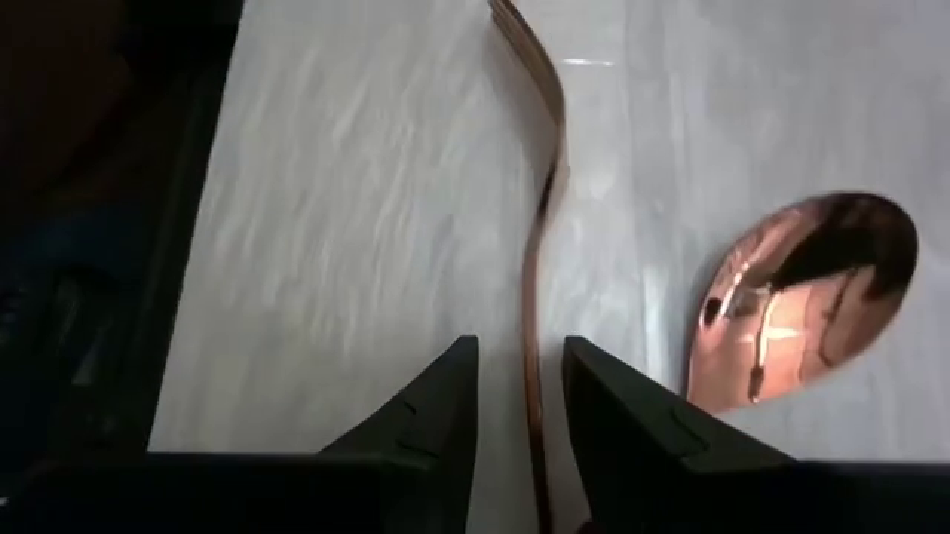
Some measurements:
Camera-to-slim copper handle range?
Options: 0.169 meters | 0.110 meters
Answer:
0.110 meters
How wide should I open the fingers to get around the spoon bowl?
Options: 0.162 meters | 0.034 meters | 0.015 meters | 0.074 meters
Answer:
0.034 meters
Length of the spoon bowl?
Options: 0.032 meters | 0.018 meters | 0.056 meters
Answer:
0.056 meters
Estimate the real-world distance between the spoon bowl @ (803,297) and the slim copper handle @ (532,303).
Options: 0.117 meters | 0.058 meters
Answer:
0.058 meters
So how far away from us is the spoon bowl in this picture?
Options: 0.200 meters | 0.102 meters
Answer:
0.102 meters
